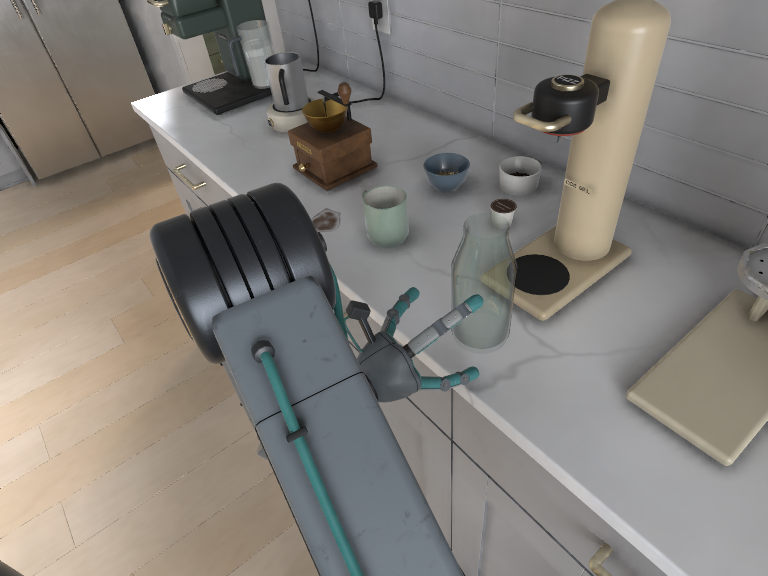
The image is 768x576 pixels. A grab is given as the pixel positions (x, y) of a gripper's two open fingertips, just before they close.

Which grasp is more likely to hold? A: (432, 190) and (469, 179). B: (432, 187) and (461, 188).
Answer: A

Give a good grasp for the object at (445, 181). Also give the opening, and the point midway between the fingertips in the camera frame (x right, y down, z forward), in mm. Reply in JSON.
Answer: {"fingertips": [[429, 189], [471, 182]], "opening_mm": 90, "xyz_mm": [142, -218, 1100]}

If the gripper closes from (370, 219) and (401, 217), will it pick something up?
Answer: No

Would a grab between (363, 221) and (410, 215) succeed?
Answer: Yes

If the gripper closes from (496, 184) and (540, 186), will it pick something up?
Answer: Yes

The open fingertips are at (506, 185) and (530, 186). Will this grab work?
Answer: No

